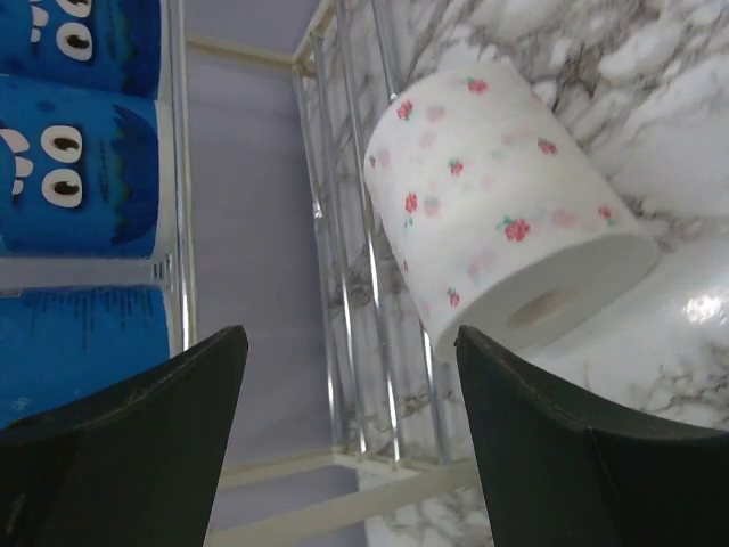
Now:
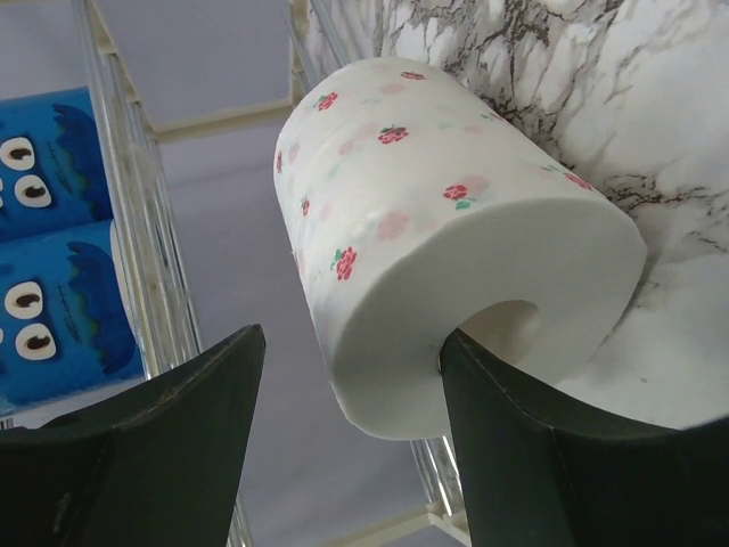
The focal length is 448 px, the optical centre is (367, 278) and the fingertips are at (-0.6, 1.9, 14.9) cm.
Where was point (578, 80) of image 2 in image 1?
[607, 126]
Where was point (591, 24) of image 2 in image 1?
[629, 94]
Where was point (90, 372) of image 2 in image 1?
[100, 235]
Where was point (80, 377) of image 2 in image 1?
[86, 238]
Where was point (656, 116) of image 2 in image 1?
[655, 164]
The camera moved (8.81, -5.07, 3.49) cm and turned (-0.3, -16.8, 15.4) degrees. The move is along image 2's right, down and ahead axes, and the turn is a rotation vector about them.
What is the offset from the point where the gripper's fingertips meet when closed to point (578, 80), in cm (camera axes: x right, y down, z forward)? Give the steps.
Match in image 1: (607, 126)
Lens distortion: small
With the camera's turn undone = (607, 126) rotated by (0.3, 16.8, -15.4) degrees = (746, -3)
Shift in x = 746 - 578 = 168 px
Pixels from centre = 746 - 367 = 379 px
Depth = (focal length · move right - pixels from centre · move ahead) / shift = (448 · 8.81 - 379 · 3.49) / 168 = (3946.88 - 1322.71) / 168 = 2624.17 / 168 = 15.6 cm
Right of the camera ≈ 7.5 cm
Down from the camera ≈ -7.1 cm
Offset = (right, down, depth) - fingertips = (7.5, -7.1, 15.6) - (-0.6, 1.9, 14.9) = (8.1, -9.0, 0.7) cm
Would the fingertips close on that exact spot? no
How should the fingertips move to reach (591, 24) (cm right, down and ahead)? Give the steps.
Match in image 1: (629, 94)
Lens distortion: small
With the camera's turn undone = (629, 94) rotated by (0.3, 16.8, -15.4) degrees = (766, -52)
Shift in x = 766 - 591 = 175 px
Pixels from centre = 766 - 367 = 399 px
Depth = (focal length · move right - pixels from centre · move ahead) / shift = (448 · 8.81 - 399 · 3.49) / 175 = (3946.88 - 1392.51) / 175 = 2554.37 / 175 = 14.6 cm
Right of the camera ≈ 7.4 cm
Down from the camera ≈ -8.4 cm
Offset = (right, down, depth) - fingertips = (7.4, -8.4, 14.6) - (-0.6, 1.9, 14.9) = (8.0, -10.3, -0.3) cm
Would the fingertips close on that exact spot? no
